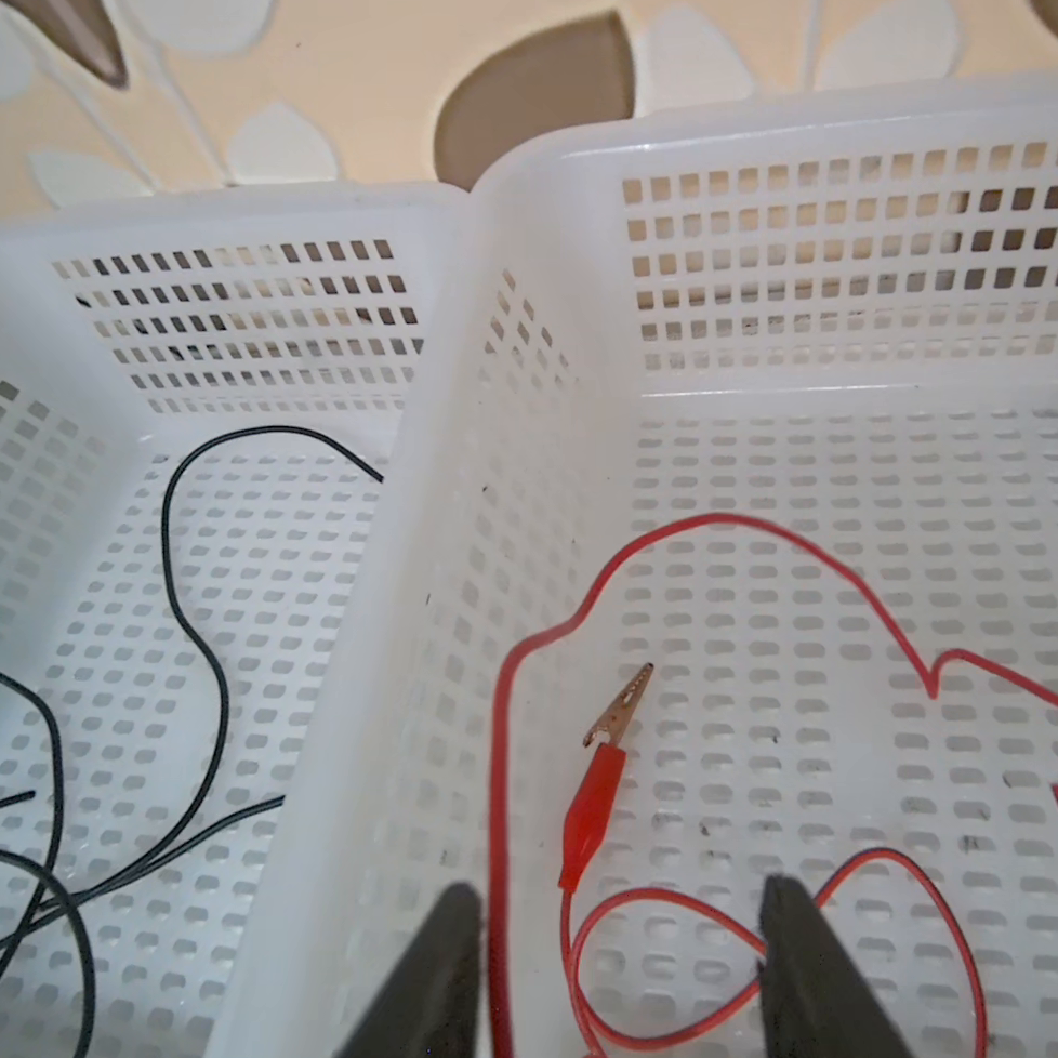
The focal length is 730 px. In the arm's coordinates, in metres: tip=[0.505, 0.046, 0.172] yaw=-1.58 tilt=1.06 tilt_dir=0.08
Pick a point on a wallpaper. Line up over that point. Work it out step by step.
Wallpaper: at (344, 14)
Going straight down, the gripper lands at: (694, 976)
Gap right in the image ≈ -0.106 m
Gap up in the image ≈ 0.291 m
Image right, in the arm's axes = (cos(yaw), sin(yaw)) = (cos(-1.58), sin(-1.58)) = (-0.009, -1.000)
Image up, in the arm's axes = (-sin(yaw), cos(yaw)) = (1.000, -0.009)
Move = gap right × image right + gap up × image up = -0.106 × (-0.009, -1.000) + 0.291 × (1.000, -0.009) = (0.292, 0.103) m
New position = tip + move = (0.505, 0.046) + (0.292, 0.103) = (0.797, 0.149) m
Distance to move = √(0.292² + 0.103²) = 0.310 m
Lined up already (within 0.02 m)? 0.310 ≥ 0.02, so no
